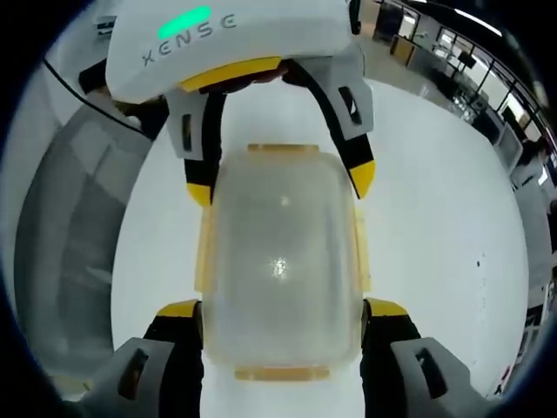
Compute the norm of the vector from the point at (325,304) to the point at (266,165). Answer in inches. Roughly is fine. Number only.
5

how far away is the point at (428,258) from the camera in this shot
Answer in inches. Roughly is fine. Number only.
7

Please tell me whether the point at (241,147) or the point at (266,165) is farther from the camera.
point at (241,147)

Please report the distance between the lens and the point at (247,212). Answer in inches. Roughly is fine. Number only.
6

